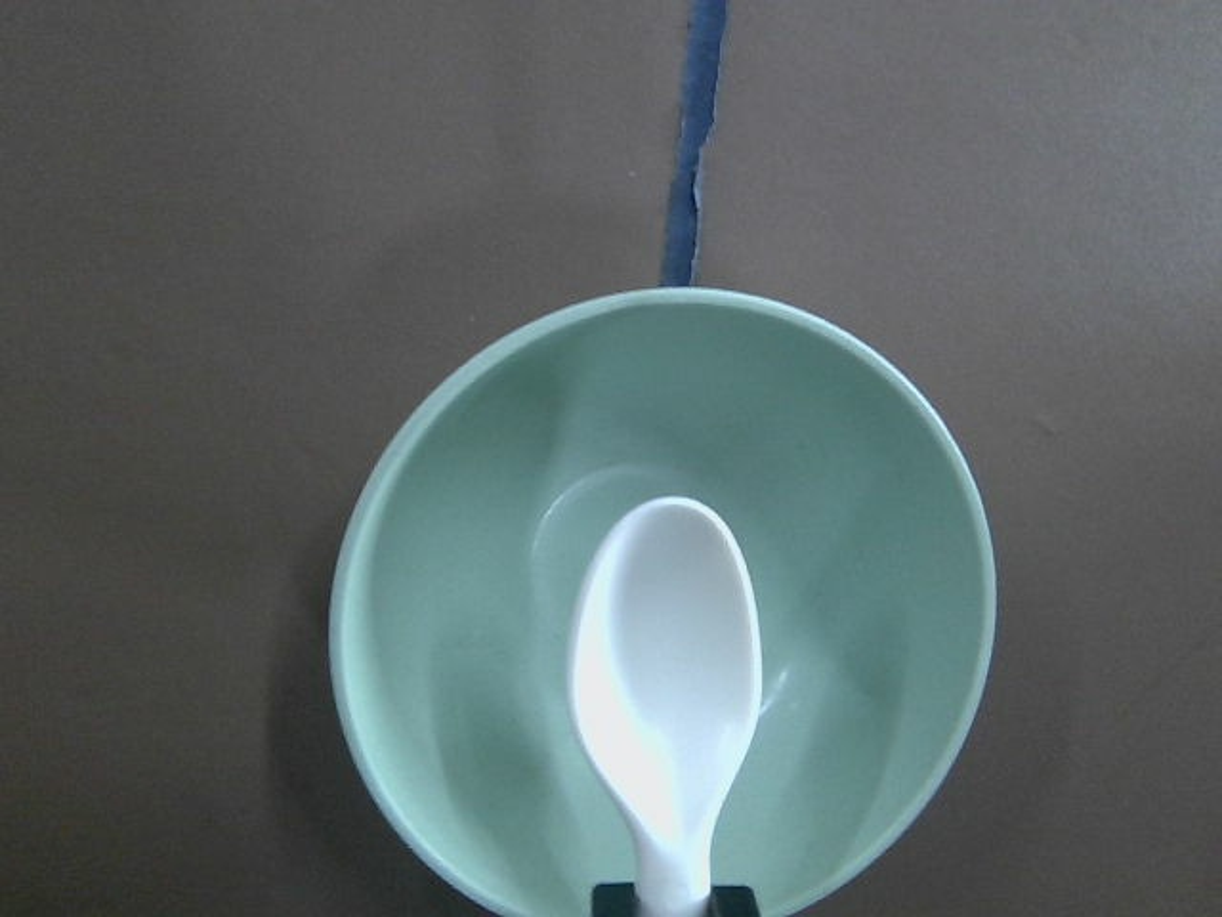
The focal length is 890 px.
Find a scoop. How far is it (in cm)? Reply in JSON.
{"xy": [667, 669], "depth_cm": 17.1}
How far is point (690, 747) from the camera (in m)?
0.163
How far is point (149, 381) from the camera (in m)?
0.213
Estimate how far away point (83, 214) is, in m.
0.207
